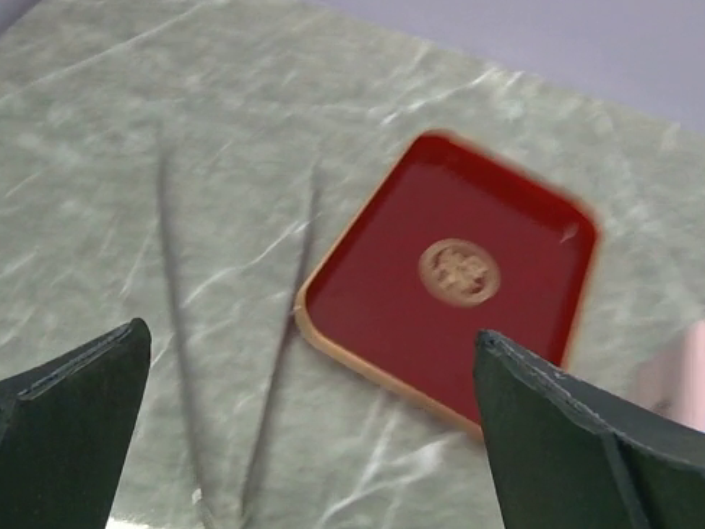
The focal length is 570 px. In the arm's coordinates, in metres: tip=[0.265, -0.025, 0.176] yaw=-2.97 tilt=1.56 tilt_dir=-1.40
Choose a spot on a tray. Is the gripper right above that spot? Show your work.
Tray: at (464, 246)
Where the gripper would land: (239, 516)
Offset right in the image ≈ 0.142 m
Offset up in the image ≈ 0.201 m
Image right, in the arm's axes = (cos(yaw), sin(yaw)) = (cos(-2.97), sin(-2.97)) = (-0.985, -0.171)
Image up, in the arm's axes = (-sin(yaw), cos(yaw)) = (0.171, -0.985)
Move = offset right · image right + offset up · image up = 0.142 · (-0.985, -0.171) + 0.201 · (0.171, -0.985) = (-0.105, -0.222) m
Target = tip + move = (0.265, -0.025) + (-0.105, -0.222) = (0.160, -0.247) m
Length of the move = √((-0.105)² + (-0.222)²) = 0.246 m
Lined up (within 0.02 m)? 0.246 ≥ 0.02, so no
